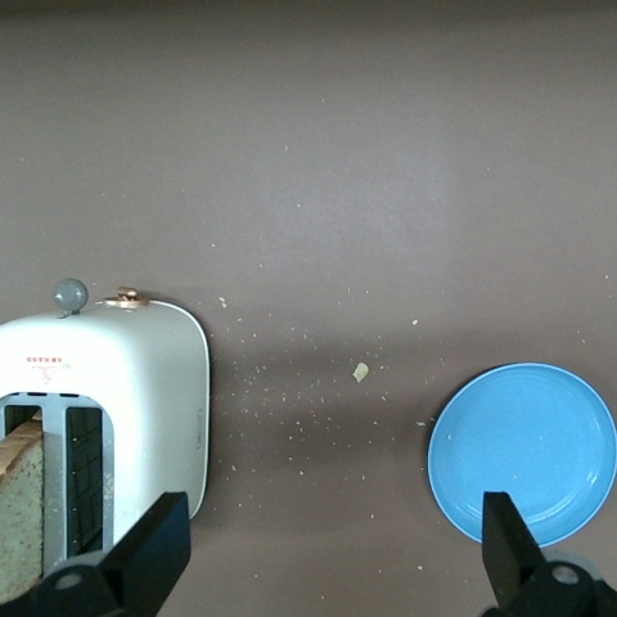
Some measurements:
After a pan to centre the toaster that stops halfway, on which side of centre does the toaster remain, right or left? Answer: left
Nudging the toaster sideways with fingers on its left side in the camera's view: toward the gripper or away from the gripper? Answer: toward the gripper
